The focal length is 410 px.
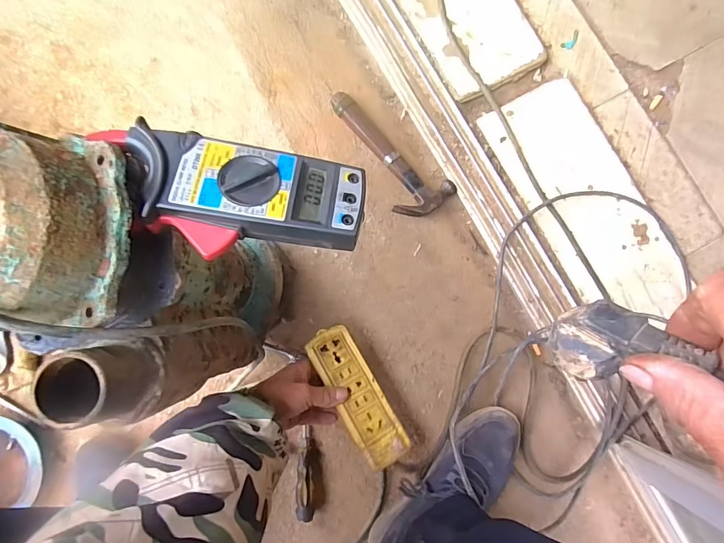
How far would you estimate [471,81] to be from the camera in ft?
2.411

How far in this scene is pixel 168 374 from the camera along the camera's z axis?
32.4cm

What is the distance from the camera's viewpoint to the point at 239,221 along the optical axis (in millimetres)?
312

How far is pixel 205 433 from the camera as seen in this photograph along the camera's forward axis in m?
0.391

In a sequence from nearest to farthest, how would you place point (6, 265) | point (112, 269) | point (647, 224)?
point (6, 265) → point (112, 269) → point (647, 224)

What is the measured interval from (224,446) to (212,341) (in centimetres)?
10.2

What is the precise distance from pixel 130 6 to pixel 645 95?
0.925 m

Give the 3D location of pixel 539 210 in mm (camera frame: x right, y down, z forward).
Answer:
(314, -108, 703)

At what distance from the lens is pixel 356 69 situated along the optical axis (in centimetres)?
75.5

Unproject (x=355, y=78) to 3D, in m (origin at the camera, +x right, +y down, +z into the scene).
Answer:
(-0.009, -0.347, 0.748)

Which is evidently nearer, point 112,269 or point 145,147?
point 112,269

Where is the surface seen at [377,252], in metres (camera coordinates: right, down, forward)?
(0.026, -0.030, 0.654)

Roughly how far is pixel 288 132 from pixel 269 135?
0.032 metres

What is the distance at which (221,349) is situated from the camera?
1.423ft

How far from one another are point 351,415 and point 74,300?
0.344 meters

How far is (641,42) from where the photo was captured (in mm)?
749

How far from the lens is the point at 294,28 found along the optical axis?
2.448 ft

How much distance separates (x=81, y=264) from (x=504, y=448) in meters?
0.540

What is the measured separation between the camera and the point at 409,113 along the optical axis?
735 millimetres

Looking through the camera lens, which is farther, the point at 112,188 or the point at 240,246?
the point at 240,246

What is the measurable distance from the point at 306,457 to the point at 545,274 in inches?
19.28

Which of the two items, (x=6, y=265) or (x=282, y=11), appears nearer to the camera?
(x=6, y=265)

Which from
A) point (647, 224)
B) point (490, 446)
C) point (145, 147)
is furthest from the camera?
point (647, 224)
